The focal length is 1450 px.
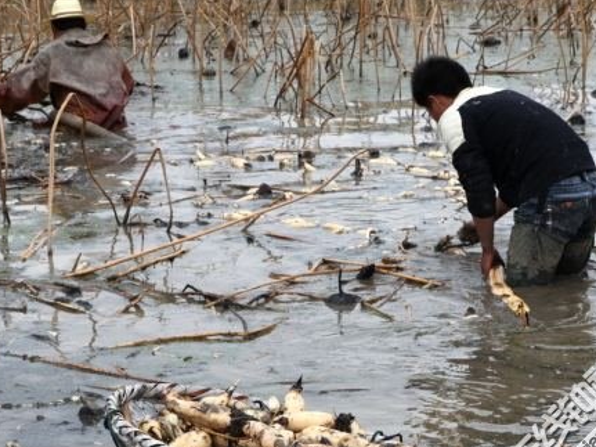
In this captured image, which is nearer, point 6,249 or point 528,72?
point 6,249

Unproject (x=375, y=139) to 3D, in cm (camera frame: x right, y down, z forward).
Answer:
(51, -56, 964)

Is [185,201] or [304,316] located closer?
[304,316]

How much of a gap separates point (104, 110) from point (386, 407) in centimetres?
549

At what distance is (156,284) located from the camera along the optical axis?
6288 mm

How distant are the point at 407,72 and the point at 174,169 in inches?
126

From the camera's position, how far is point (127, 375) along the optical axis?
194 inches

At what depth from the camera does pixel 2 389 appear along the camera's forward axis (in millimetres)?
4894

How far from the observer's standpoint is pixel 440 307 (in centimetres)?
593

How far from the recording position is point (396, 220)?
7.42m

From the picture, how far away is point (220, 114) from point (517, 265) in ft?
15.3

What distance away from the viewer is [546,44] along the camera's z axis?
41.1ft

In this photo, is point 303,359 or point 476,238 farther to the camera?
point 476,238

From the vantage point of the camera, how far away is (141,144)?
9685mm

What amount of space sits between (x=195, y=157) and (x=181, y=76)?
2.86m

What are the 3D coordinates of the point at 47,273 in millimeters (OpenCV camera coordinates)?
(-1105, 220, 6386)

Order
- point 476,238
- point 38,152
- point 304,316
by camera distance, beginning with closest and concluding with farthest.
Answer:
point 304,316 → point 476,238 → point 38,152

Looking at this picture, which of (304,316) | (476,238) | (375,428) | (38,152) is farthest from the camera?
(38,152)

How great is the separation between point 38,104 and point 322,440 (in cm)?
740

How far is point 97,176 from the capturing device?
8.73 meters

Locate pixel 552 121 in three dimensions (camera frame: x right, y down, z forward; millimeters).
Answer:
(1080, -434, 6192)

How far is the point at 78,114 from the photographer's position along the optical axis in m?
9.79

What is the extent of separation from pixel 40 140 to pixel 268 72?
8.54 feet
